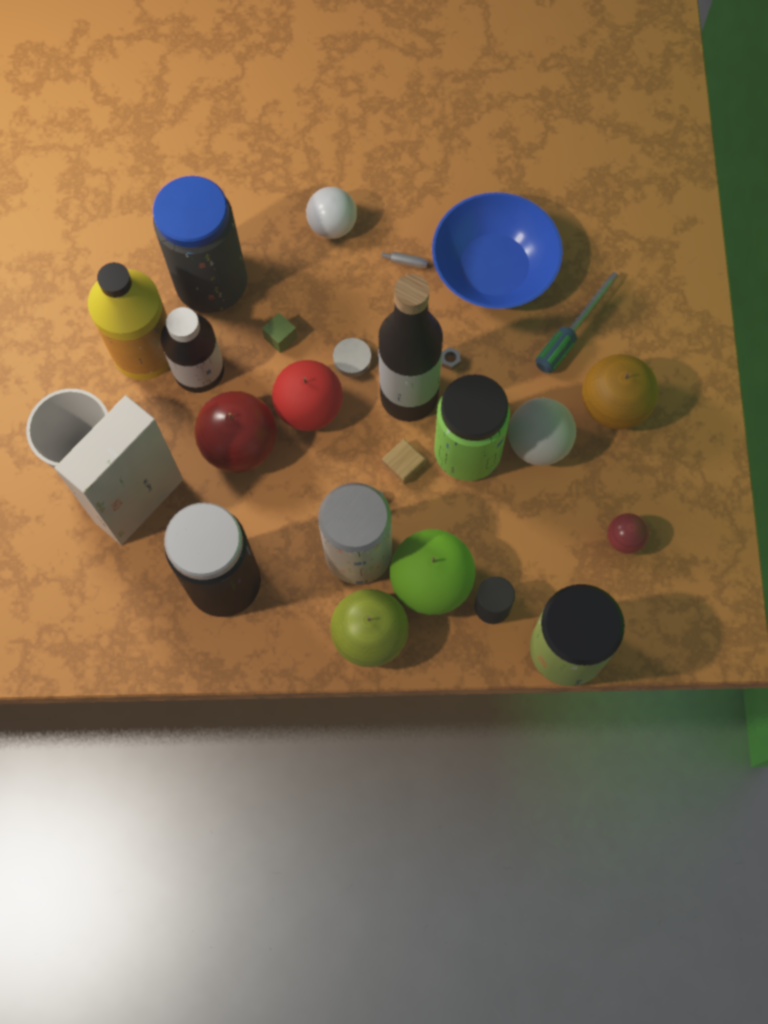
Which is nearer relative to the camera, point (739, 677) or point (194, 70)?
point (739, 677)

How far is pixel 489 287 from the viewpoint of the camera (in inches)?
53.89

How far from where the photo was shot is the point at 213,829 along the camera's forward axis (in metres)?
1.820

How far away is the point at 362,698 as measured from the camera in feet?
6.146

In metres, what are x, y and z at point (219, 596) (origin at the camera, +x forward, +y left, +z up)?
(1.187, 0.150, -0.077)

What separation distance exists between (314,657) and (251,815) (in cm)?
64.8

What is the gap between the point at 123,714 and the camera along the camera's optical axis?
1.870 metres

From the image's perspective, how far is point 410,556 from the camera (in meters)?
1.212

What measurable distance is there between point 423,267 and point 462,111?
20.1 cm

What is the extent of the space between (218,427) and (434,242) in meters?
0.306

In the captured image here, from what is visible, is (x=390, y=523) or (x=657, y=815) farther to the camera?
(x=657, y=815)

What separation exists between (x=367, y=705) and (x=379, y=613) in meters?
0.696

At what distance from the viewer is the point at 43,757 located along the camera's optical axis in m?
1.852

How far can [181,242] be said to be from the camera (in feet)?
4.029

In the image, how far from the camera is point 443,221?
1358 mm

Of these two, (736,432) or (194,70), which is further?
(194,70)

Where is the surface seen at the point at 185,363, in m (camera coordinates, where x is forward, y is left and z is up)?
(1.270, 0.193, 0.145)
